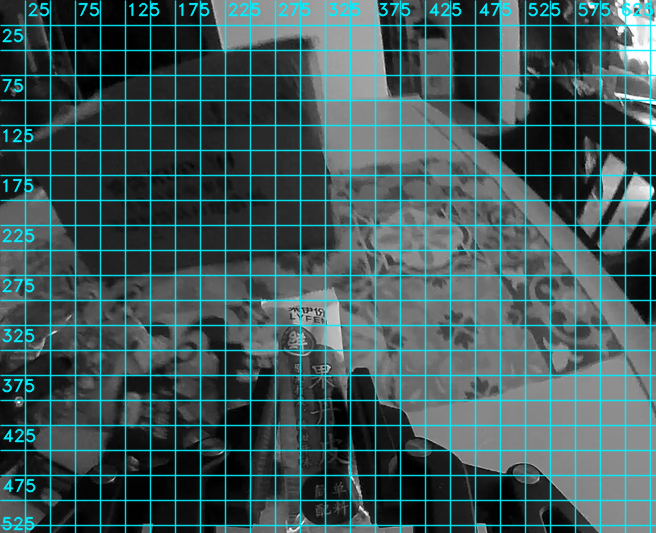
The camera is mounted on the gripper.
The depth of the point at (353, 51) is 120 centimeters.
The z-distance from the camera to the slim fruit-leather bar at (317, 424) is 11 centimeters.
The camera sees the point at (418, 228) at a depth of 29 centimeters.
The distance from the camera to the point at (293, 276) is 26 centimeters.
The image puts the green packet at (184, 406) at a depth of 16 centimeters.
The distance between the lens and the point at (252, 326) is 23 centimeters.
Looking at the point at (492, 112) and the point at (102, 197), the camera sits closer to the point at (102, 197).
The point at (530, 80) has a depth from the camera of 180 centimeters.
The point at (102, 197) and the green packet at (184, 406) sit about 17 centimeters from each other.
